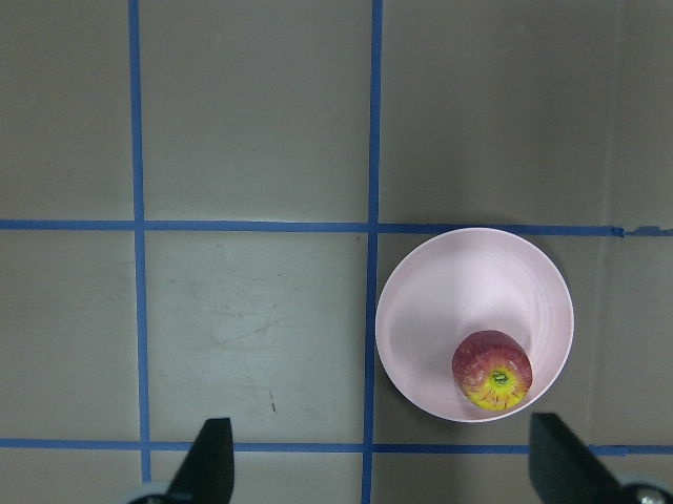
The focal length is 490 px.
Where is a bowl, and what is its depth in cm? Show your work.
Location: (470, 280)
Endpoints: (375, 325), (573, 325)
Span in pixels = 573 - 375 = 198 px
Physical span ≈ 19.9 cm
Depth = focal length · physical span / span in pixels = 490 · 19.9 / 198 = 49.2 cm
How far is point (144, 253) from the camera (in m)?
0.506
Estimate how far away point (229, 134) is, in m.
0.493
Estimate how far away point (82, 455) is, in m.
0.530
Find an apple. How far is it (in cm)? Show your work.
Location: (491, 364)
Endpoints: (465, 396), (517, 344)
Span in pixels = √((517 - 465)² + (396 - 344)²) = 74 px
Physical span ≈ 6.9 cm
Depth = focal length · physical span / span in pixels = 490 · 6.9 / 74 = 45.7 cm
